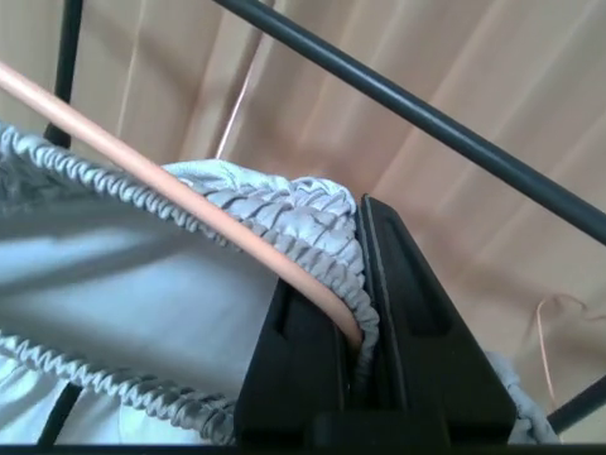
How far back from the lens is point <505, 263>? 65.8 centimeters, roughly.
